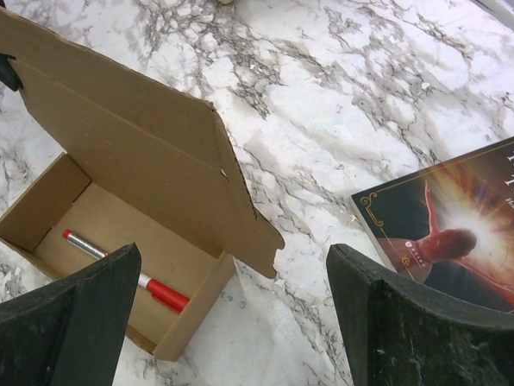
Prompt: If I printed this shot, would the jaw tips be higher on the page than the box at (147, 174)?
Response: No.

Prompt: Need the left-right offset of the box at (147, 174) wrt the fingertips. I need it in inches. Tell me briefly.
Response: Roughly 2.5 inches to the left for the box.

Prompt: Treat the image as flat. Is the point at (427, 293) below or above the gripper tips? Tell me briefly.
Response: The point at (427, 293) appears below the gripper tips in the image.

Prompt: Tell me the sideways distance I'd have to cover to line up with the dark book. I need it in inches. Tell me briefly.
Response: Roughly 6.9 inches to the right.

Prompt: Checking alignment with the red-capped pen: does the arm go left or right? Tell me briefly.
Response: My answer: left.

